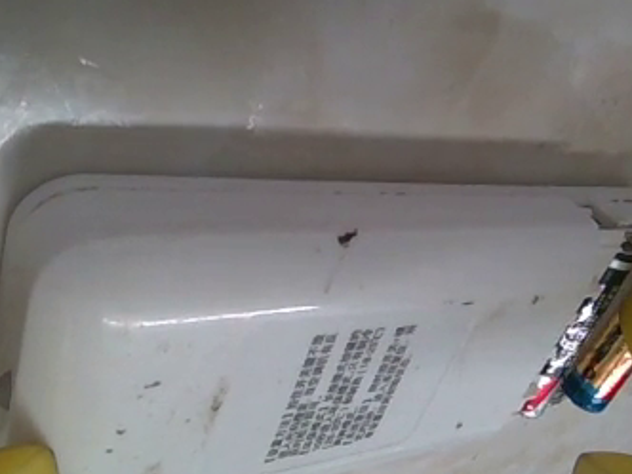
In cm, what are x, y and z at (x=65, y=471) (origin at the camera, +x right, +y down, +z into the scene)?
(-3.1, 2.9, 9.2)

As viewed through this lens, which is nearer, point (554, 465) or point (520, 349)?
point (520, 349)

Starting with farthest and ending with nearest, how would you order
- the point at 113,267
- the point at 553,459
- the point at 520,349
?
the point at 553,459 > the point at 520,349 > the point at 113,267

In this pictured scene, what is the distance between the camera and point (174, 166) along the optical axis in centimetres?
9.6

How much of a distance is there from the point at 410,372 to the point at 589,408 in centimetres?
6.2

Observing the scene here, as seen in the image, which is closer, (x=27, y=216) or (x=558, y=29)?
(x=27, y=216)

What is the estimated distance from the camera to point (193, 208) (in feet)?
0.30

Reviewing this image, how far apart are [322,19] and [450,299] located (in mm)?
45

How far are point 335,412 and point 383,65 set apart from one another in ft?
0.17

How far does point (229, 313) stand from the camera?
0.09 meters

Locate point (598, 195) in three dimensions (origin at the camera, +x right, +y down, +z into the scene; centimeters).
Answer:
(5.3, -0.8, 14.0)

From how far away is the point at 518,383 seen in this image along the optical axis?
0.14 metres

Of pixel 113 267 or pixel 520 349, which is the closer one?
pixel 113 267

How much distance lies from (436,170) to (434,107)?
0.01 m

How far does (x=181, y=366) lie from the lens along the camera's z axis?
3.57 inches

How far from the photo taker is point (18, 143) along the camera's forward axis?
3.29 inches

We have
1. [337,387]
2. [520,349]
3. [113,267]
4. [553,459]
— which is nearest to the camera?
[113,267]

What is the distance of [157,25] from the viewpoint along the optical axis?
8.4 centimetres

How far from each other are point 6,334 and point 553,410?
0.506 ft

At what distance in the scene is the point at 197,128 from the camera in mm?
94

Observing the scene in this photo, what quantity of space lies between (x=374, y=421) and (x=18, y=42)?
0.08 metres

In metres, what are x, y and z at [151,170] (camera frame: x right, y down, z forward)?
(-0.021, -0.008, 0.095)

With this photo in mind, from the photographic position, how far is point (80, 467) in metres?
0.09
